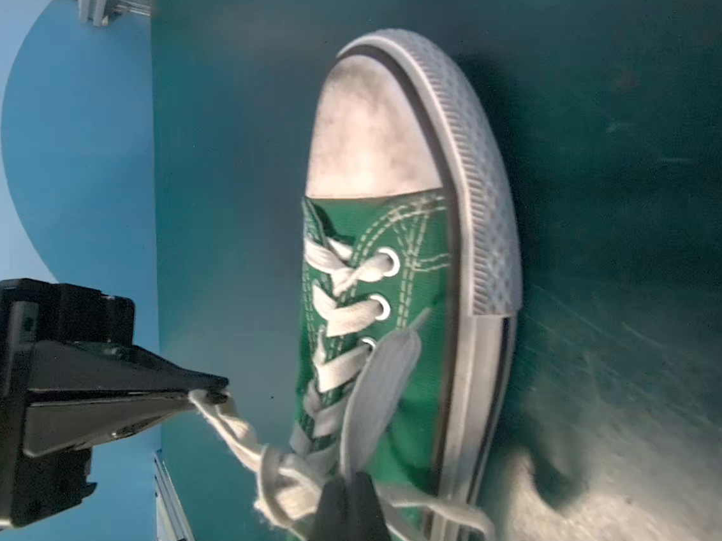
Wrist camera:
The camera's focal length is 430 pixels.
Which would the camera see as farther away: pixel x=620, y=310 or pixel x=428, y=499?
pixel x=428, y=499
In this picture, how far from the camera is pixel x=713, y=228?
10.3 cm
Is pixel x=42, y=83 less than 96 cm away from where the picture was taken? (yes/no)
yes
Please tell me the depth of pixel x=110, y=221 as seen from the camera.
67.3 cm
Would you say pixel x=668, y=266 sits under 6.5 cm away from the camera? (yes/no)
no
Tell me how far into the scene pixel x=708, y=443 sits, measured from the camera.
10.8 cm
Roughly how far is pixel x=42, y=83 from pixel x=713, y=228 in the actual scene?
78.8 cm
